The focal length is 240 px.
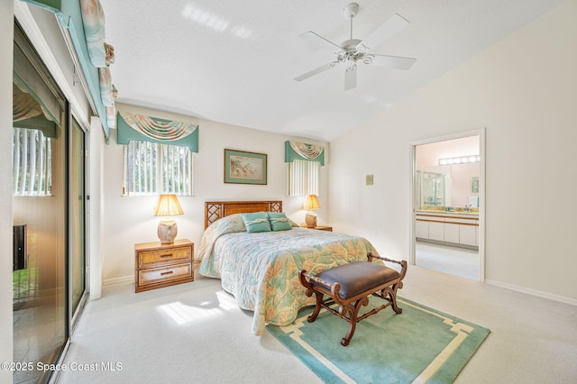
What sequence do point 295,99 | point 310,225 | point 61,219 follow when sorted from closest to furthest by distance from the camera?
point 61,219
point 295,99
point 310,225

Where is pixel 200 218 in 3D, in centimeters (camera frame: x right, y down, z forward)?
(-147, 44, 406)

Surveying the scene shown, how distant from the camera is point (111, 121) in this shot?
294 cm

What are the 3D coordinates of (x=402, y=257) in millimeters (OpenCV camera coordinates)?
(2079, 1191, 4422)

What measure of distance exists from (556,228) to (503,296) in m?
1.03

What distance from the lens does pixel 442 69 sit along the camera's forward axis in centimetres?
378

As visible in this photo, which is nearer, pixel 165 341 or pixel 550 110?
pixel 165 341

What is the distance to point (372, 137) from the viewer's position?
4.96m

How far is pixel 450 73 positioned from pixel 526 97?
1.08 m

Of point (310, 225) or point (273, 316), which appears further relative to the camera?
point (310, 225)

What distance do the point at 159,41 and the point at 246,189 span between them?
2.65m

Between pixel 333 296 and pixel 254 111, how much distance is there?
3.17m

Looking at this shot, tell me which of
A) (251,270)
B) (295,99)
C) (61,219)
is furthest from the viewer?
(295,99)

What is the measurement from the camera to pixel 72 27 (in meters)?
1.20

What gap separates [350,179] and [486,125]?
2.51 meters

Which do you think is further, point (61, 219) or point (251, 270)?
point (251, 270)

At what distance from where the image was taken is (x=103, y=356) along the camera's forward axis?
1871 mm

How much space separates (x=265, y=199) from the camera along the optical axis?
4.87 metres

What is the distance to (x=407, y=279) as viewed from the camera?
11.6ft

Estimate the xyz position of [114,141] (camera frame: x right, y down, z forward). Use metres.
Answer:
(-2.44, -0.70, 3.39)

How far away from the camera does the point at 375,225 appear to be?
491cm

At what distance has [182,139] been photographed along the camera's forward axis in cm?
380

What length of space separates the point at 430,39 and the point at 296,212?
3675 mm
